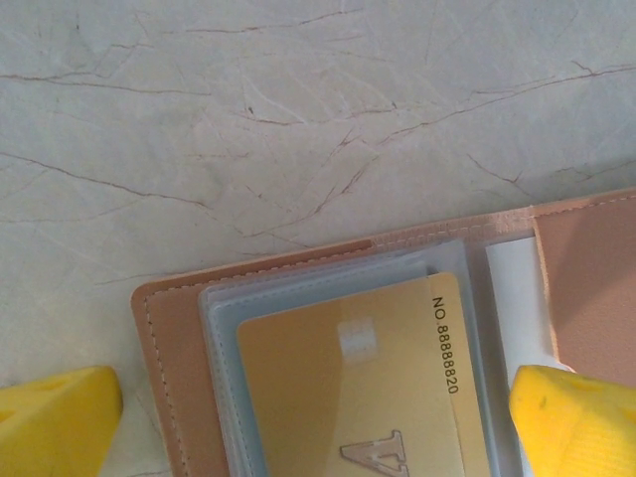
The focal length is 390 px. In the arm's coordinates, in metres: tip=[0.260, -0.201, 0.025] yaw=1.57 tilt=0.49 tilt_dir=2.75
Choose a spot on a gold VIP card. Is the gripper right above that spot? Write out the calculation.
Gold VIP card: pixel (350, 382)
Spot straight below the gripper: (315, 387)
Gap right in the picture ≈ 0.008 m
Gap up in the picture ≈ 0.001 m
Picture right, in the arm's axes = (cos(yaw), sin(yaw)) = (cos(1.57), sin(1.57)) = (0.001, 1.000)
Picture up, in the arm's axes = (-sin(yaw), cos(yaw)) = (-1.000, 0.001)
Move = gap right * picture right + gap up * picture up = 0.008 * (0.001, 1.000) + 0.001 * (-1.000, 0.001) = (-0.001, 0.008) m
Goal = tip + move = (0.260, -0.201) + (-0.001, 0.008) = (0.259, -0.193) m
Distance to move = sqrt((-0.001)^2 + 0.008^2) = 0.008 m
Lined up (within 0.02 m)? 0.008 < 0.02, so yes
